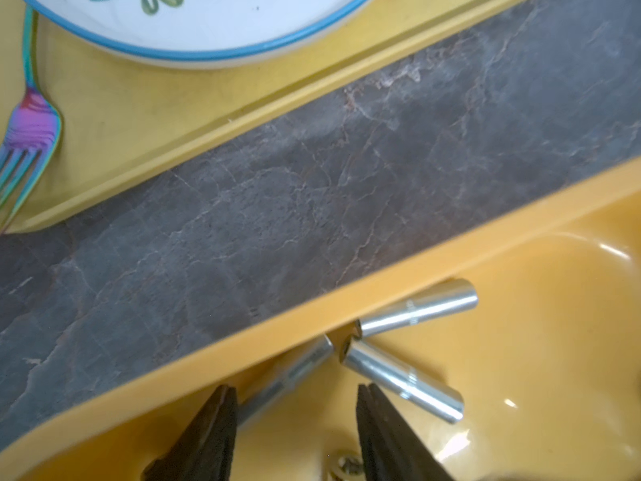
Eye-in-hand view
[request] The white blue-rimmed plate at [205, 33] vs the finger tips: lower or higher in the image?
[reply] Higher.
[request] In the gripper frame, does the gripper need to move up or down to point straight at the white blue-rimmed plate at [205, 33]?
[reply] Up.
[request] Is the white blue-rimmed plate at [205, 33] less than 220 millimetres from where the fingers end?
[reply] Yes.
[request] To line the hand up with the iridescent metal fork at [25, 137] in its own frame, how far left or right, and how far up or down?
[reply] Left by 115 millimetres, then up by 74 millimetres.
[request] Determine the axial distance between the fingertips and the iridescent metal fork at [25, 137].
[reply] 59 millimetres.
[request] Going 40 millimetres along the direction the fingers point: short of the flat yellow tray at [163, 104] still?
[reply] Yes.
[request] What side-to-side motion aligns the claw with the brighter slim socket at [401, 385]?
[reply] Right by 39 millimetres.
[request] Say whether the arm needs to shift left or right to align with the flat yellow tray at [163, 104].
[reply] Left.
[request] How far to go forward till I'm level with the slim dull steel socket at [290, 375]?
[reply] 8 millimetres.
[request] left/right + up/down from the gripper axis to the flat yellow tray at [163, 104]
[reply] Left by 59 millimetres, then up by 86 millimetres.
